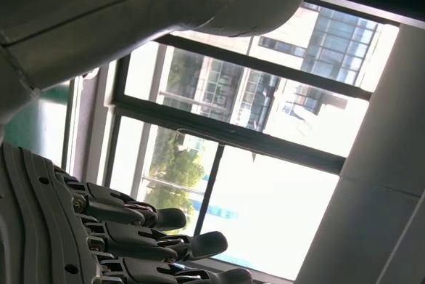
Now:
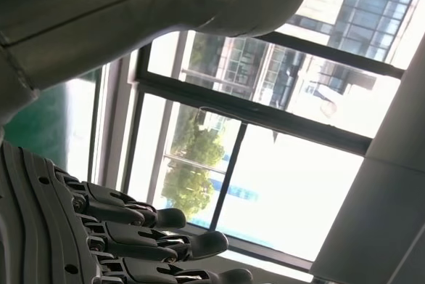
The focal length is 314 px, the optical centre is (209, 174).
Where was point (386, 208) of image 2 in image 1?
[362, 225]
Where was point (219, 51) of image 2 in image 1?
[197, 73]
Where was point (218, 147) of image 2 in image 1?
[198, 166]
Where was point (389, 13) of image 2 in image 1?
[357, 38]
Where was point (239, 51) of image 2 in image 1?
[217, 73]
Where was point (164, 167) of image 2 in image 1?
[144, 188]
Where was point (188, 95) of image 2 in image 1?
[165, 117]
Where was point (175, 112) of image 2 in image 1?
[154, 133]
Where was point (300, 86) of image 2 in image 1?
[277, 106]
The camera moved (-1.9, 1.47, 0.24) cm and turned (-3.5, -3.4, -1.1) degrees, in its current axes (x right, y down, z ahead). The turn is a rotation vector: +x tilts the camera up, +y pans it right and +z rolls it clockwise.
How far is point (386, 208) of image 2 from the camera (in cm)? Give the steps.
Match in image 1: (362, 225)
Lens distortion: small
Without the rotation = (362, 225) rotated by (3.5, 3.4, 1.1) degrees = (383, 210)
Parallax in x = 383 - 386 = -3 px, too small to triangulate
Depth ~ 205.0 cm
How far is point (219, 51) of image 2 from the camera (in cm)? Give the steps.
Match in image 1: (197, 73)
Lens distortion: small
Without the rotation = (197, 73) rotated by (3.5, 3.4, 1.1) degrees = (218, 51)
Parallax in x = 218 - 219 = -1 px, too small to triangulate
Depth ~ 215.8 cm
